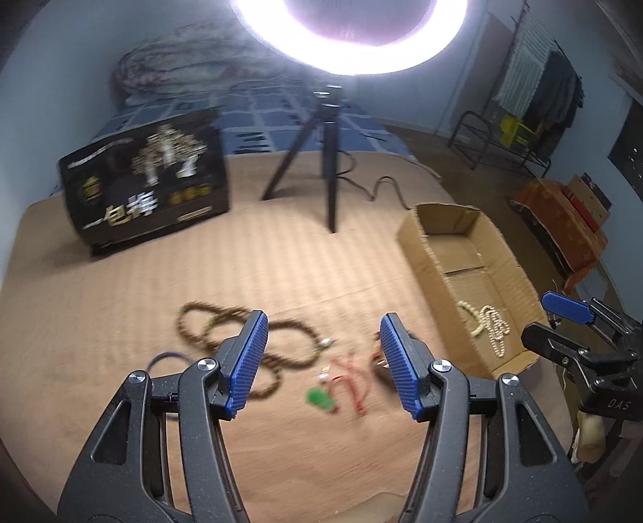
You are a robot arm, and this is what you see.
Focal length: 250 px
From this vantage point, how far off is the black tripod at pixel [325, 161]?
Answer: Maybe 0.323 m.
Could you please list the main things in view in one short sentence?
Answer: There is a ring light on a stand, a black printed package, an open cardboard box, several pieces of beaded and corded jewellery, a bed, a clothes rack and black gripper parts with blue pads.
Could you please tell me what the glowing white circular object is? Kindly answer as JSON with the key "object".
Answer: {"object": "ring light"}
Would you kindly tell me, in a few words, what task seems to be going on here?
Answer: Sorting jewellery into a box
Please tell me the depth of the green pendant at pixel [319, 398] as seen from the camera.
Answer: Looks like 0.213 m.
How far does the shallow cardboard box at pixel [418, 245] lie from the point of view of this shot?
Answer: About 0.303 m from the camera.
